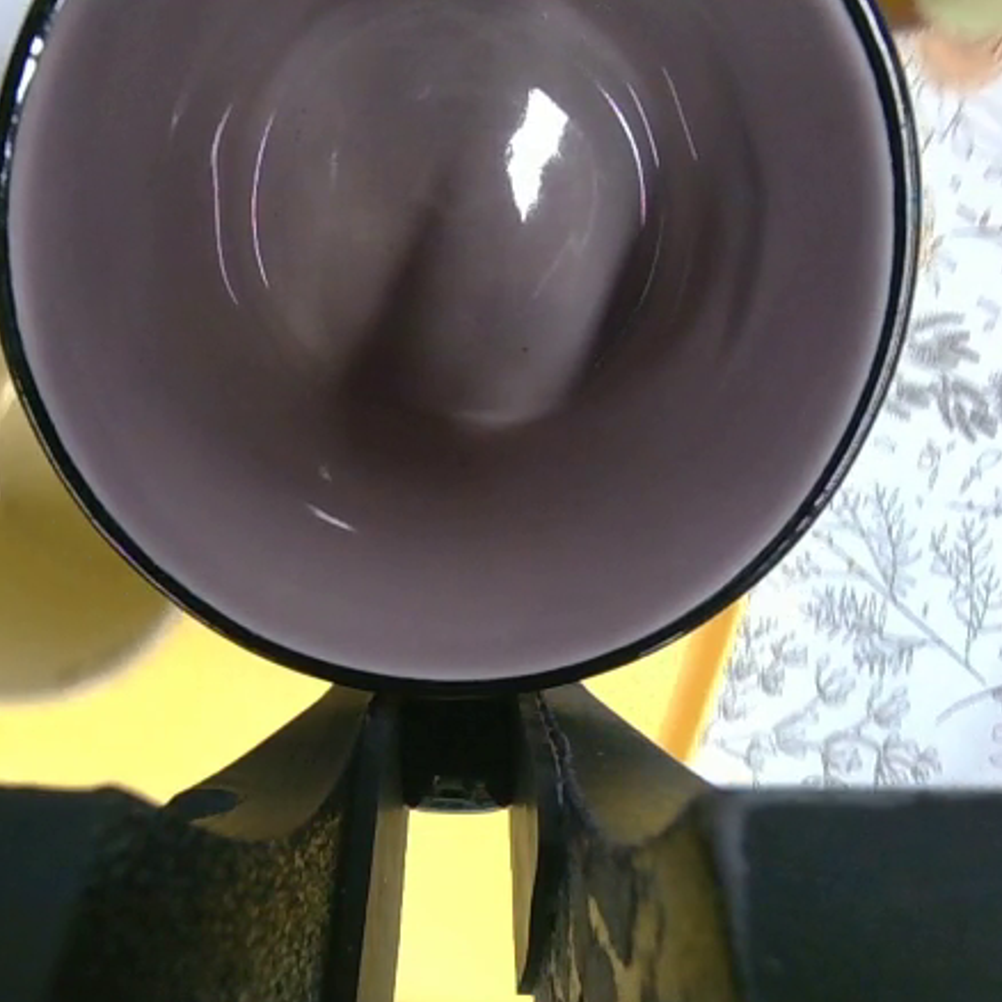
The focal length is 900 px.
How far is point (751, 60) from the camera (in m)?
0.096
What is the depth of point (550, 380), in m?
0.143
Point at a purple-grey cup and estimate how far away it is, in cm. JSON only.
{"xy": [454, 314], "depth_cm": 14.4}
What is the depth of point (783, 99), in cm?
9.4
